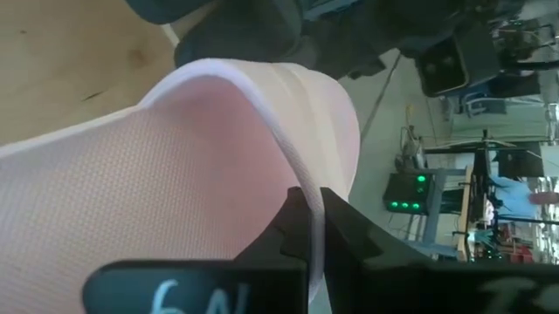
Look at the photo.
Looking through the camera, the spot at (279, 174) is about 152 millimeters away.
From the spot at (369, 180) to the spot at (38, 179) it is 3138 millimeters.
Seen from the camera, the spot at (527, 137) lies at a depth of 3910 millimeters.
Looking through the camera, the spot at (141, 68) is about 404 millimeters away.
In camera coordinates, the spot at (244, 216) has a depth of 151 millimeters.
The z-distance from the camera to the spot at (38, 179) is 109 millimeters.
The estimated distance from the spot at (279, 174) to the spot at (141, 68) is 348 millimeters.
